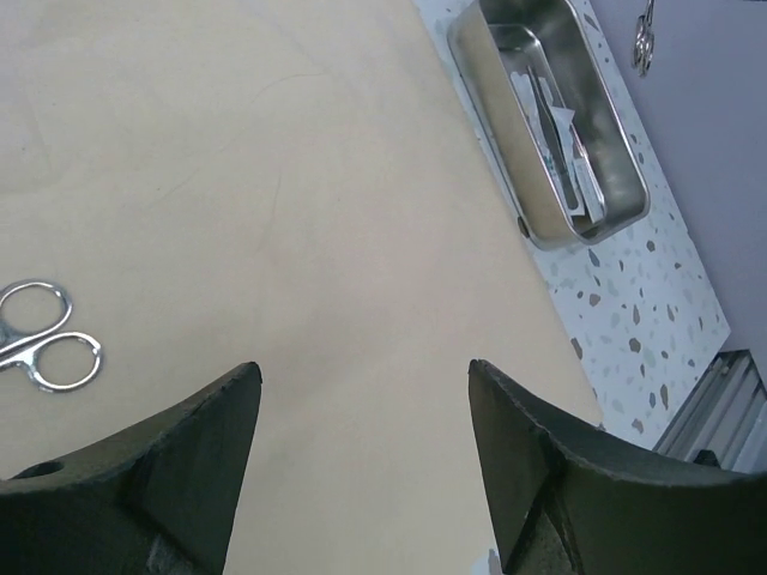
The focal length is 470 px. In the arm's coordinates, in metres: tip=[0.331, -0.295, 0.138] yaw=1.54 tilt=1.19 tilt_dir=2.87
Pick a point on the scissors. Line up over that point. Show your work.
Scissors: pixel (22, 347)
Going straight down, the gripper lands at: (252, 391)
Offset right in the picture ≈ -0.101 m
Offset up in the picture ≈ 0.014 m
Picture right, in the arm's axes = (cos(yaw), sin(yaw)) = (cos(1.54), sin(1.54)) = (0.031, 1.000)
Picture up, in the arm's axes = (-sin(yaw), cos(yaw)) = (-1.000, 0.031)
Move = offset right × picture right + offset up × picture up = -0.101 × (0.031, 1.000) + 0.014 × (-1.000, 0.031) = (-0.017, -0.101) m
New position = tip + move = (0.331, -0.295) + (-0.017, -0.101) = (0.314, -0.396) m
Distance to move = √((-0.017)² + (-0.101)²) = 0.102 m
Lined up already (within 0.02 m)? 0.102 ≥ 0.02, so no
